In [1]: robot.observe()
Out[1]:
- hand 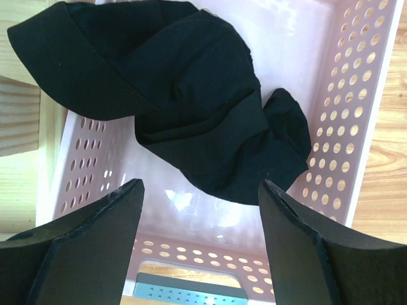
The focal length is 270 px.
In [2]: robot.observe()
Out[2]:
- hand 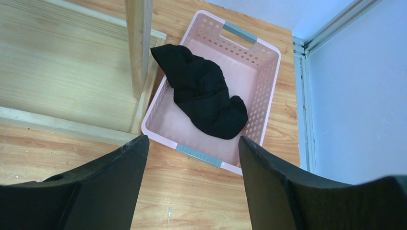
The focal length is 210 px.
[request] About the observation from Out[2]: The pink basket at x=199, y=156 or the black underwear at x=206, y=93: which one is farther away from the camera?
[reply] the black underwear
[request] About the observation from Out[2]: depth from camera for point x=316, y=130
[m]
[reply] around 0.58 meters
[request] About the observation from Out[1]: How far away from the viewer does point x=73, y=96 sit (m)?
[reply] around 0.16 meters
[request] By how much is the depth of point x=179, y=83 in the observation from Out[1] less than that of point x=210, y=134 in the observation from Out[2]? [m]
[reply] 0.22 meters
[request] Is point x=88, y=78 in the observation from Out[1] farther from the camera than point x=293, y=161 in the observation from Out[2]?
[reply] no
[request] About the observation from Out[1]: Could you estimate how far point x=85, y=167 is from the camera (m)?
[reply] around 0.21 meters
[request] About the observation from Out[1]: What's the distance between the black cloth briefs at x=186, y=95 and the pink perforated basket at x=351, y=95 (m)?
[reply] around 0.14 meters
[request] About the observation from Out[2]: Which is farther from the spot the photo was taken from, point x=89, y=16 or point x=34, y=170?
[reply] point x=89, y=16
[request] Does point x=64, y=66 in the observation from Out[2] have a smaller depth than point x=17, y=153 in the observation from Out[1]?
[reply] no
